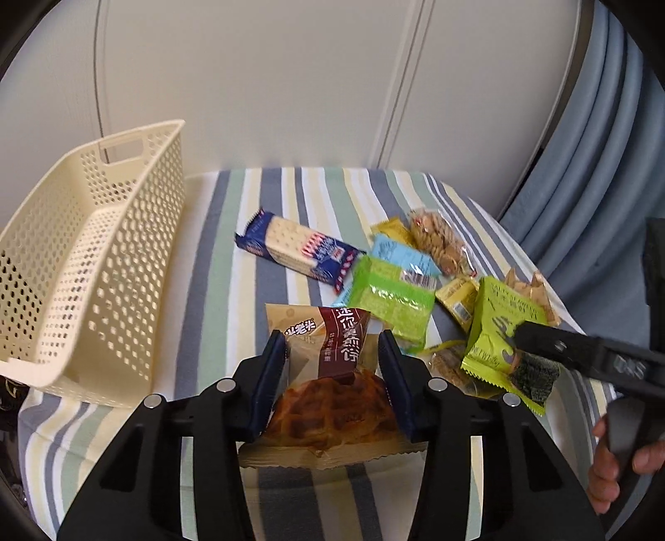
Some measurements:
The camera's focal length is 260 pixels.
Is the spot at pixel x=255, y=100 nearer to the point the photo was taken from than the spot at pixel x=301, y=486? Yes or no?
No.
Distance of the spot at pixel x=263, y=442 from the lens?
About 7.7 cm.
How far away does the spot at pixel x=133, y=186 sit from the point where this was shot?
About 24.2 cm.
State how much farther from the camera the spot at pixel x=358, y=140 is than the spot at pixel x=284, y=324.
About 23.3 cm.
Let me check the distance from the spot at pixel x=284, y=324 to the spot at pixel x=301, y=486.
About 8.9 cm.
